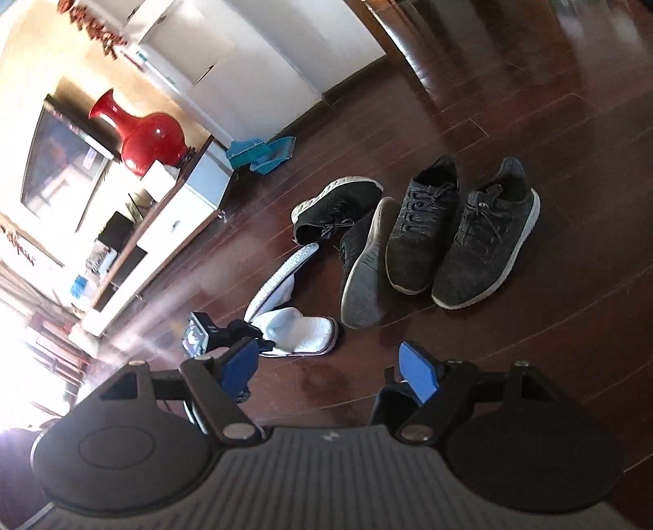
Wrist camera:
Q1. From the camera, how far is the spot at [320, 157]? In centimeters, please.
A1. 111.3 cm

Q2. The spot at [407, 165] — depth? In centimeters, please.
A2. 74.1 cm

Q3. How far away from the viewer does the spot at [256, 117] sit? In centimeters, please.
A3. 140.1 cm

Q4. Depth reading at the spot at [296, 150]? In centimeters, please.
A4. 135.4 cm

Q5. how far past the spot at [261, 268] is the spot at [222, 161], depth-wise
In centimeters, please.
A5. 55.2 cm

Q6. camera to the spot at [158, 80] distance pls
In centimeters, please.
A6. 112.7 cm

